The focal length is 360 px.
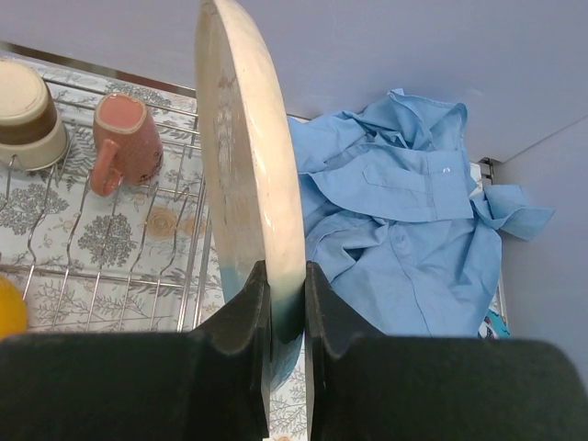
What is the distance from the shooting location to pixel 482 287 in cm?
50.5

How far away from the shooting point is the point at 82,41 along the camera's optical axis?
17.13 inches

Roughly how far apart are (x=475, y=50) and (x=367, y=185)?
0.207 m

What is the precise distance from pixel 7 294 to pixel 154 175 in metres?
0.180

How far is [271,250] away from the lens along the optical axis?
10.8 cm

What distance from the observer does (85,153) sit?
42.6 cm

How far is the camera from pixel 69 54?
45.1 cm

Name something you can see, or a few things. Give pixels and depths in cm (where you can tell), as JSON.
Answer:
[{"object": "rack", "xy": [110, 275], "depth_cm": 39.8}, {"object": "cream plate", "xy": [243, 138]}]

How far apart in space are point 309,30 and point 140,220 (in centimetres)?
29.7

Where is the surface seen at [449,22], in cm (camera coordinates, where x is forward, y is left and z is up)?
(39.9, -17.4, 22.6)

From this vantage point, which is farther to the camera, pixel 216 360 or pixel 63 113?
pixel 63 113

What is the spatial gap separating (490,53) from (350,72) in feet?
0.560

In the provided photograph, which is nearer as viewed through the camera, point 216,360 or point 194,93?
point 216,360

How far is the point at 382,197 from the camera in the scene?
0.491 metres

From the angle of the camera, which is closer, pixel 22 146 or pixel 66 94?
pixel 22 146

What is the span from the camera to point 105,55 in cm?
45.3

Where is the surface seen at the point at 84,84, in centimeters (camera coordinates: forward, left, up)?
(45.0, 26.5, 17.6)

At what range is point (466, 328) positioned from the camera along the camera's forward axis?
44.8 centimetres
